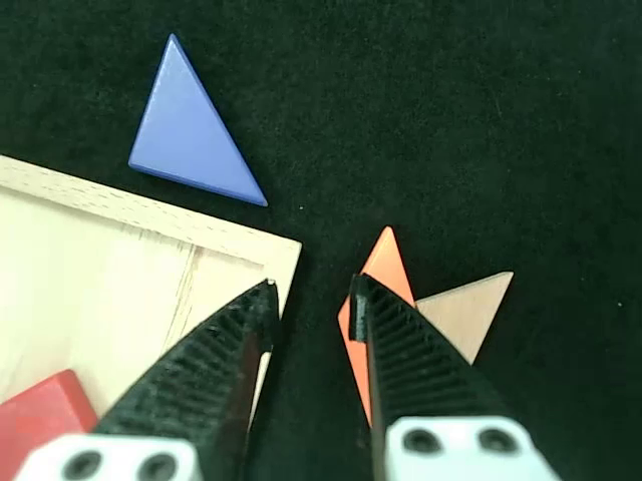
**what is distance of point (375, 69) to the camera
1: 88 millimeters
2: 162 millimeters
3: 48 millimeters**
2: 162 millimeters

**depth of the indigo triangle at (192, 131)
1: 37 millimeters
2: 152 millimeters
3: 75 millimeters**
2: 152 millimeters

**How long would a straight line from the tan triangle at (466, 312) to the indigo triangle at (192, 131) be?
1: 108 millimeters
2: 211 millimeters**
1: 108 millimeters

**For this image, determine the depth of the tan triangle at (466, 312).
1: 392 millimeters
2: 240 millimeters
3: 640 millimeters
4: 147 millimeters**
4: 147 millimeters

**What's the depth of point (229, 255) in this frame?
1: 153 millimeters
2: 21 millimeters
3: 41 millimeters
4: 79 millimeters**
1: 153 millimeters

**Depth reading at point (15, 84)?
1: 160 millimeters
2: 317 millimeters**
1: 160 millimeters

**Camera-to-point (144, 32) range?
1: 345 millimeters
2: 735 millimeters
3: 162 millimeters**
3: 162 millimeters

